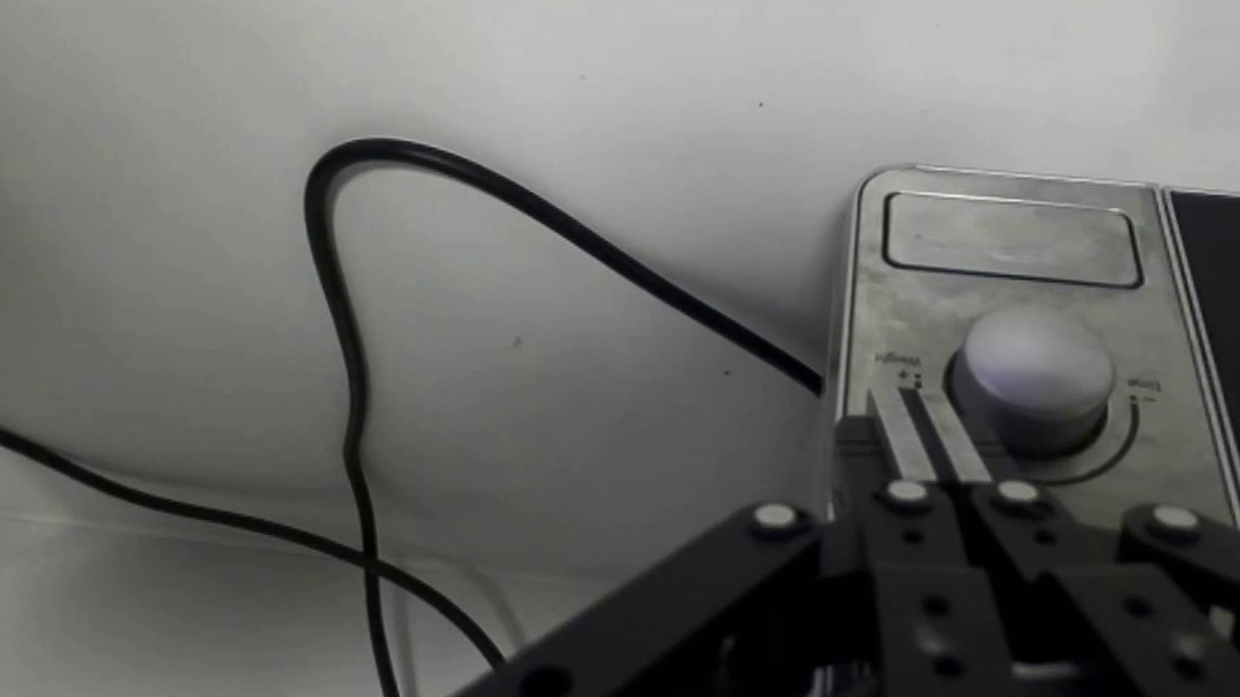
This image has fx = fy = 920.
How big is the rectangular button along its longest side?
6.1 centimeters
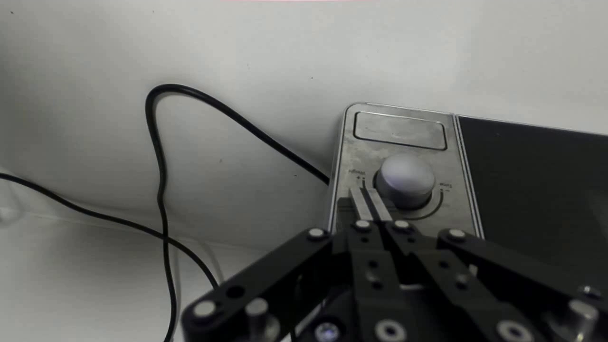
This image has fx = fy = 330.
How big is the flat rectangular button along its longest side?
6.1 centimeters
